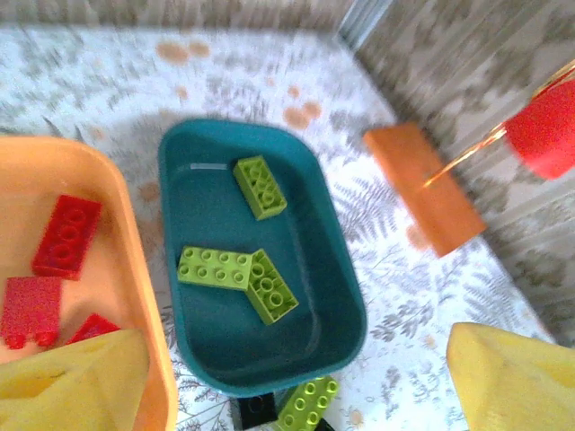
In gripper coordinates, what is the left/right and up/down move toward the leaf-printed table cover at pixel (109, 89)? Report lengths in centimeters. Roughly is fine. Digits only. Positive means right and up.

[-20, 3]

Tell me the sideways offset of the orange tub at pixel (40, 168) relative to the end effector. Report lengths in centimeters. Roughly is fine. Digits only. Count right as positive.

-20

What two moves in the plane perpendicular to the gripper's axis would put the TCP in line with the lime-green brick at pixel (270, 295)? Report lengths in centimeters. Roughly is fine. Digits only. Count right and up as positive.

[-2, -13]

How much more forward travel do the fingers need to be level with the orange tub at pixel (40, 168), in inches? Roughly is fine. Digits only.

8

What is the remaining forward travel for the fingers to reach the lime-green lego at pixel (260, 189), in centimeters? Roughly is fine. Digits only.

29

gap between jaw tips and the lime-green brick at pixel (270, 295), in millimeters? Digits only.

233

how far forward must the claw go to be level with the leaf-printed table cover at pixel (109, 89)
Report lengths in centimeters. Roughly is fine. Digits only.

33

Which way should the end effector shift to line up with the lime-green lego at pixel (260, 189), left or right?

left

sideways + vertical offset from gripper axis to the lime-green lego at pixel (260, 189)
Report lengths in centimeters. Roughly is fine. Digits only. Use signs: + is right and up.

[-4, -7]

